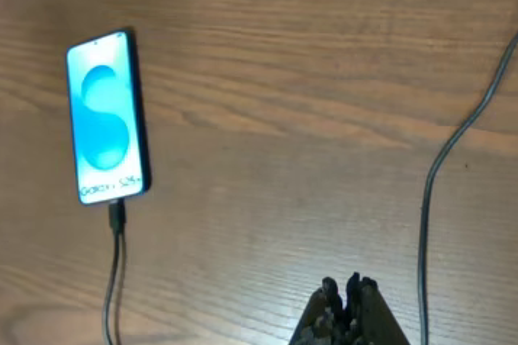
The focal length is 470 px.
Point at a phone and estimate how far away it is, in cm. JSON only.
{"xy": [103, 70], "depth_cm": 44.6}
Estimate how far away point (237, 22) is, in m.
0.42
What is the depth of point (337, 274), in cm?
37.8
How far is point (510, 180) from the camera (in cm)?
35.1
